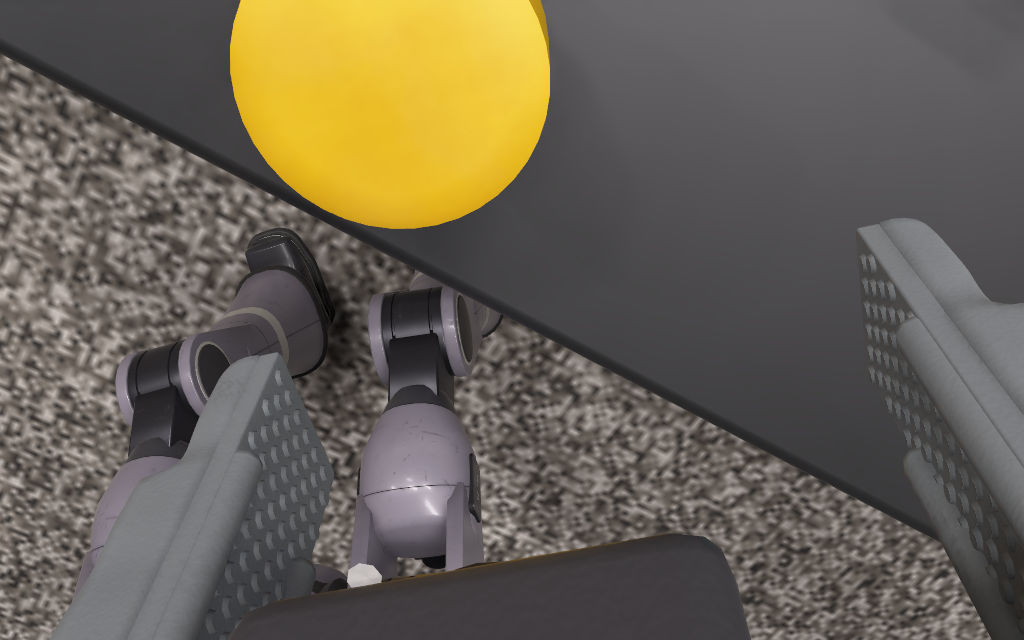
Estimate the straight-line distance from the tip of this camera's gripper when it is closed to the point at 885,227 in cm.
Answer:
5.3

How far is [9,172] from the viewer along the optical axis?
145.4cm

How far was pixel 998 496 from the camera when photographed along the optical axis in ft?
0.311

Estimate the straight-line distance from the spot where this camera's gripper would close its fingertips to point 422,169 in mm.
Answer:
243

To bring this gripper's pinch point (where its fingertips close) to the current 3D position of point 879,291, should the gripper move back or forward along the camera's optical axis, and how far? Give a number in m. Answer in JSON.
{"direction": "back", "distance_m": 0.024}

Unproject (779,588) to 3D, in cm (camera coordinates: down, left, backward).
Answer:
(54.0, -53.8, -187.0)

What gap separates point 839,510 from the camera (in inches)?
69.44

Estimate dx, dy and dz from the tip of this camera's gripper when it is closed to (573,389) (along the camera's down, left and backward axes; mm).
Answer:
(115, -98, -1480)

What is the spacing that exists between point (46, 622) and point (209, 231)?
104.1cm

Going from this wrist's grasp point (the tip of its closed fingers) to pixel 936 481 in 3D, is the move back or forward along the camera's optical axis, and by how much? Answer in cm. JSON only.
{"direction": "back", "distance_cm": 3.3}

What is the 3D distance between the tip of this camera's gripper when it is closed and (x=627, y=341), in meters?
0.448

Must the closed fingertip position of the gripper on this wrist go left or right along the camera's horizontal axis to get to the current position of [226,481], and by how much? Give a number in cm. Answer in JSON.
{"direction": "left", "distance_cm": 5.0}

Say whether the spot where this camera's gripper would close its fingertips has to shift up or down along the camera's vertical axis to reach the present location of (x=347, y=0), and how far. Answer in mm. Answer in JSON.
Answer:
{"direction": "up", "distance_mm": 128}

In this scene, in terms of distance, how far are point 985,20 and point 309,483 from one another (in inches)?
18.93

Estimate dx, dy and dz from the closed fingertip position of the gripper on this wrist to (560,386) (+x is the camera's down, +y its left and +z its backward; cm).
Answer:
(11.0, -7.5, -147.7)

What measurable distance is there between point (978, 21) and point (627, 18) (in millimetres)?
186

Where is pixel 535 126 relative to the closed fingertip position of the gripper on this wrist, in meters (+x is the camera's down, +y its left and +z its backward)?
(-0.086, 0.001, -0.221)

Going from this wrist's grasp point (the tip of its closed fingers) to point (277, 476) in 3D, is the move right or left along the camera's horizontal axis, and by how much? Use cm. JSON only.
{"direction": "left", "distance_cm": 4.7}

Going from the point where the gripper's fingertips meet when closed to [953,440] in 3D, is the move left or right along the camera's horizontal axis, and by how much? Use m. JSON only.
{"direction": "right", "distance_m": 0.045}

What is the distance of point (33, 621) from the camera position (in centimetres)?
196.9
